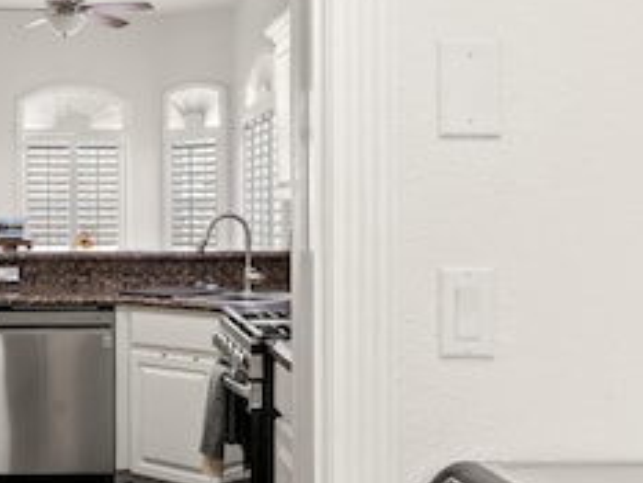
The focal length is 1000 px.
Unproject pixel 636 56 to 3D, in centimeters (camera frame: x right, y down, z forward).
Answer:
(40, -24, 142)

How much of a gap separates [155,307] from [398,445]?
326cm

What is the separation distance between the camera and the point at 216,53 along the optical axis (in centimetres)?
804

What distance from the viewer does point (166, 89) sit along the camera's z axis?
8173 millimetres

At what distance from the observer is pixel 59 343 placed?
15.0ft

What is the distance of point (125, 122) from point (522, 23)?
713 centimetres

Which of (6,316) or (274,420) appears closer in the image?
(274,420)

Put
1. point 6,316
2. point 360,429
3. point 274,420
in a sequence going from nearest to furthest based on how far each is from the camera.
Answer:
point 360,429 → point 274,420 → point 6,316

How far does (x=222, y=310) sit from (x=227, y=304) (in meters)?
0.09

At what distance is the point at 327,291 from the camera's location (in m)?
1.36

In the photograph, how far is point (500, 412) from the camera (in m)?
1.38

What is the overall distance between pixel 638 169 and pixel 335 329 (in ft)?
1.49

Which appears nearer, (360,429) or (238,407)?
(360,429)

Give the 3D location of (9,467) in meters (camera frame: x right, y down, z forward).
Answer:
(-1.47, 1.08, 4.57)

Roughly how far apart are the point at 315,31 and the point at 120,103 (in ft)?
23.2

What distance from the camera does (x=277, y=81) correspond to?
5578 mm

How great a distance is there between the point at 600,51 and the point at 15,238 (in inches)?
167

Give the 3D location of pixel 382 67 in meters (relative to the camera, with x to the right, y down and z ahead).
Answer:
(0.07, -0.22, 1.32)

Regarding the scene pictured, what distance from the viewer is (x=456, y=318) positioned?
1.36 m

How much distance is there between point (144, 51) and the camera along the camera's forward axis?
8139 millimetres

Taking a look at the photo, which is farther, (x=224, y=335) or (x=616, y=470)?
(x=224, y=335)

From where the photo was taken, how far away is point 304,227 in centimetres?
243

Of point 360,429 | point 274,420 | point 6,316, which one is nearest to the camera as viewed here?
point 360,429
